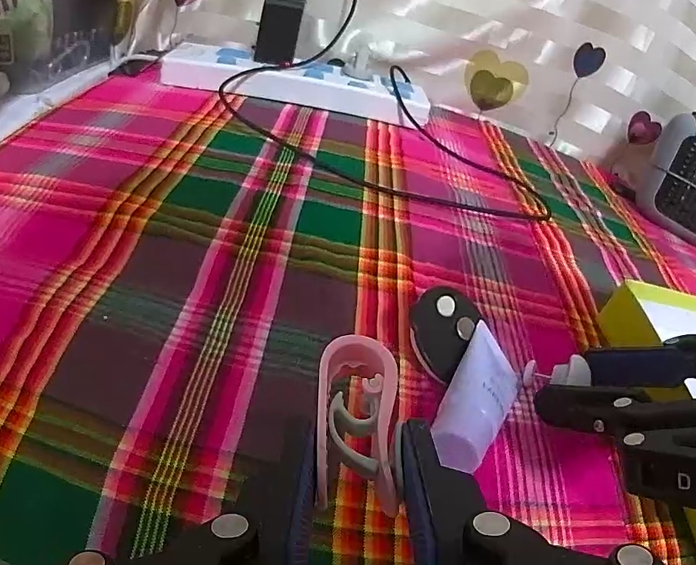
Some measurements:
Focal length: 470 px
distance camera to the dark oval remote at pixel (437, 322): 195 mm
range the dark oval remote at pixel (437, 322) to the plaid bench at pixel (49, 330): 162 mm
distance camera to the plaid bench at pixel (49, 330): 165 mm
